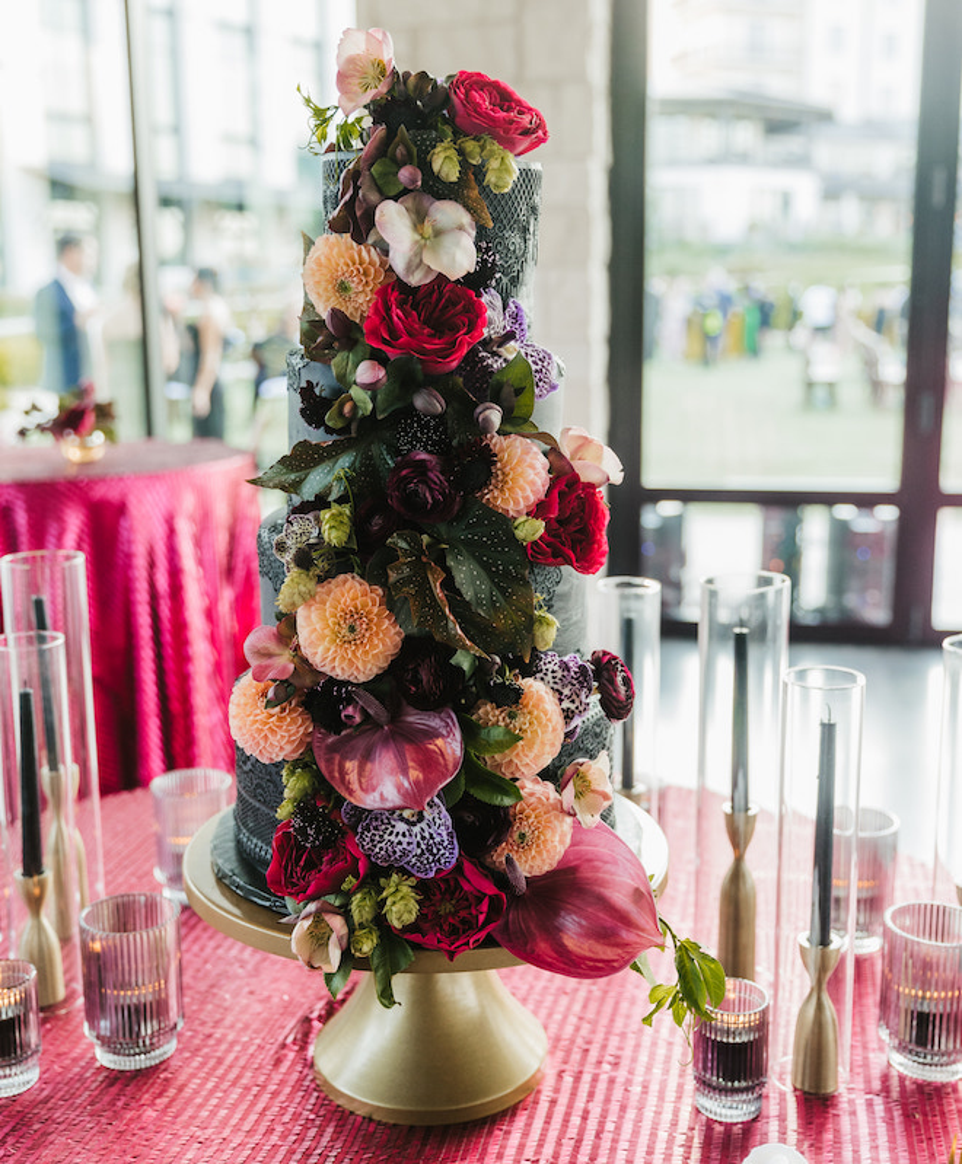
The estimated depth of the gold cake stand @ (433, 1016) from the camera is 63.4 in.
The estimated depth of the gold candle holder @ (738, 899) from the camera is 67.8 in.
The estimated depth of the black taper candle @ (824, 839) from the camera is 60.8 in.
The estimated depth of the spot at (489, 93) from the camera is 59.1 in.
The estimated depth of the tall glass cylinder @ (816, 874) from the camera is 61.1 in.
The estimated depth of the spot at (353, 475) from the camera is 58.3 in.
